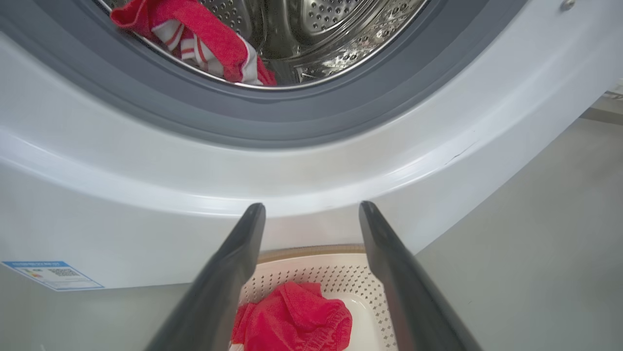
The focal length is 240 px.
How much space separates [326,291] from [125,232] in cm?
32.9

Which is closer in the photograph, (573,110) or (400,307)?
(400,307)

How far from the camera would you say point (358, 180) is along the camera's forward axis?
0.269 m

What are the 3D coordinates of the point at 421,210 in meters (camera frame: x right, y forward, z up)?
(0.151, 0.322, -0.029)

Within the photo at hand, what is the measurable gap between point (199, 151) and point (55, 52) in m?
0.106

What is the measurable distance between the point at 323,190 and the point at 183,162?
14.5 centimetres

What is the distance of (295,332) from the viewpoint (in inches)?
11.55

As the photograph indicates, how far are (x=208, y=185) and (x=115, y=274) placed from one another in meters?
0.244

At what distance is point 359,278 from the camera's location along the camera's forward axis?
42.2 centimetres

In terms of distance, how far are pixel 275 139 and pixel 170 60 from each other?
11.7 centimetres

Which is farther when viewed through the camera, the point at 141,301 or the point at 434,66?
the point at 141,301

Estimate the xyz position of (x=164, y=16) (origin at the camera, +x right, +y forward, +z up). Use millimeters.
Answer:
(-123, 190, 145)

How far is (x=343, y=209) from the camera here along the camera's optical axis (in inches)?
11.13

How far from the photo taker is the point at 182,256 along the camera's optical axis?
0.321m

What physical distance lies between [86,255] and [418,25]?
440 mm

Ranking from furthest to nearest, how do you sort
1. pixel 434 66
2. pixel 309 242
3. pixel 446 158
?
pixel 309 242
pixel 446 158
pixel 434 66

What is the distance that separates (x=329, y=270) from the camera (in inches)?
15.78

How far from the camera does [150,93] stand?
0.163 m

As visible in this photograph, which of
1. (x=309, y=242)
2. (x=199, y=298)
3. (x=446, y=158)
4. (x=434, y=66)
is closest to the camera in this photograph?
(x=199, y=298)

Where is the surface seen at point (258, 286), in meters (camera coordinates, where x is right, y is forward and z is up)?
(-0.080, 0.363, -0.149)

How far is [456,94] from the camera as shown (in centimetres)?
20.2

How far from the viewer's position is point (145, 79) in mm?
165
